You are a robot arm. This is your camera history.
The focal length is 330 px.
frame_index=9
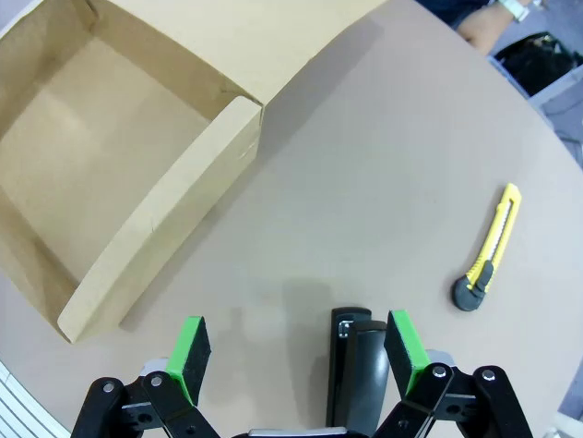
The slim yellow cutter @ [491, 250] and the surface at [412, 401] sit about 264 mm from each other.
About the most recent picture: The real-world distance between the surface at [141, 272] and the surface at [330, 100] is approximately 215 mm.
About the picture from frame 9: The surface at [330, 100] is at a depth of 291 mm.
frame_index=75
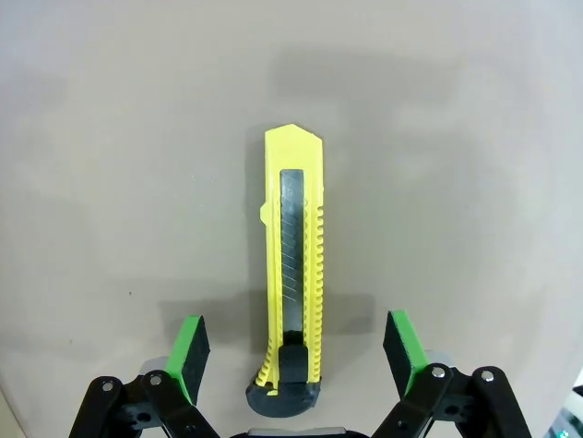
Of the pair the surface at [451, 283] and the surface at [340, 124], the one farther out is the surface at [451, 283].
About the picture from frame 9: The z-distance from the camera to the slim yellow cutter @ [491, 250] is 288 mm.
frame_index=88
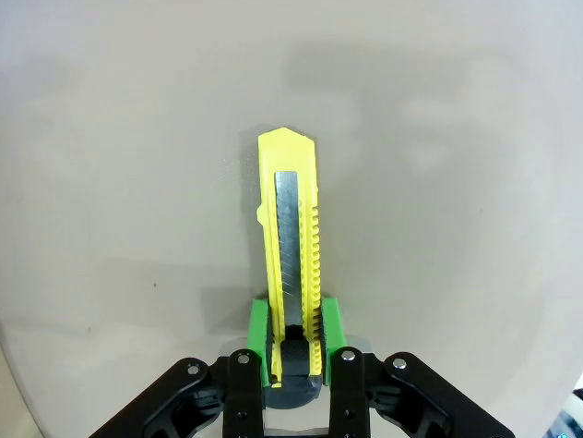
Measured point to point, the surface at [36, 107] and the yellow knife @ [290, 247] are 146 mm apart.
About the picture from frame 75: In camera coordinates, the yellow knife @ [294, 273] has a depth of 142 mm.
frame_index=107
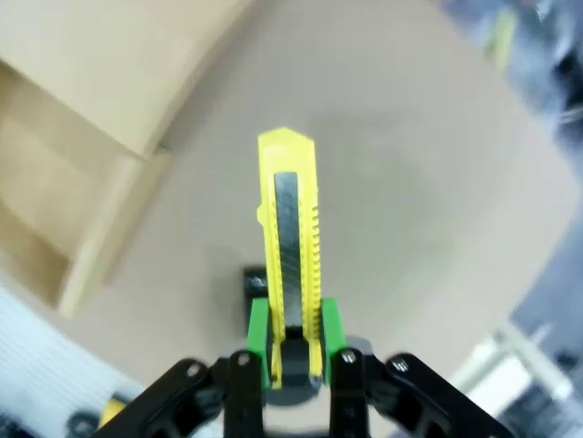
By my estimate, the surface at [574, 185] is 358 mm from the camera.
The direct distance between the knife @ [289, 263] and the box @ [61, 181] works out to 326 mm.
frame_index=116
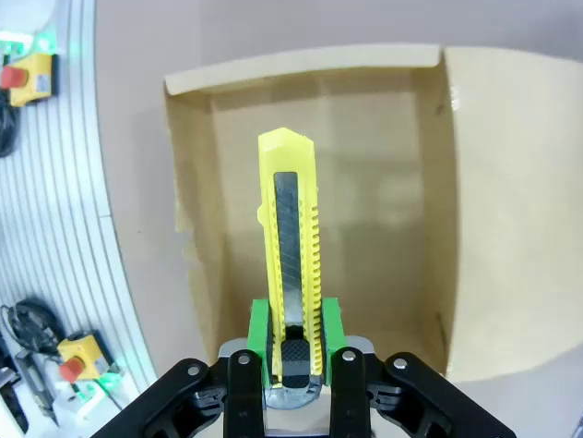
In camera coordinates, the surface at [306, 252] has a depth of 126 mm.
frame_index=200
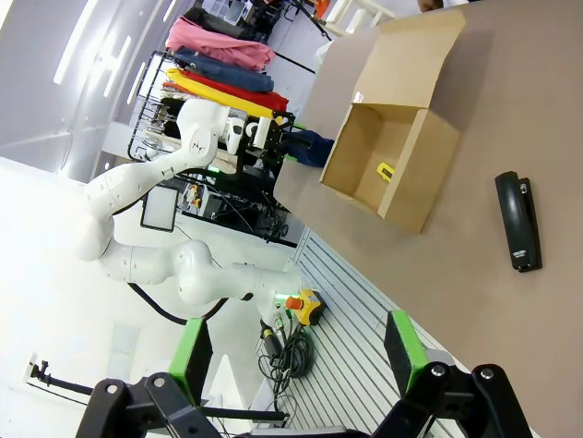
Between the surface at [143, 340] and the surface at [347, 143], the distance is 1496 mm.
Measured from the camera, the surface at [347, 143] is 678 mm away.
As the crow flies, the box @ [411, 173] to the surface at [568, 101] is 263 mm.
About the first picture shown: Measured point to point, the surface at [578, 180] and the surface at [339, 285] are 384 mm apart.
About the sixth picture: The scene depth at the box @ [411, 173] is 473 mm.
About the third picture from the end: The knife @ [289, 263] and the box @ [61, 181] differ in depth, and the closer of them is the knife.
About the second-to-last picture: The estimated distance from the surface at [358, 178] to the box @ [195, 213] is 137 mm.
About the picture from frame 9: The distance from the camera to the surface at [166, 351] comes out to 236 mm.
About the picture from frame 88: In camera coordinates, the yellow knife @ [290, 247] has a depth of 129 mm.
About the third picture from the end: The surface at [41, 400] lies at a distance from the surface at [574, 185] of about 1140 mm.
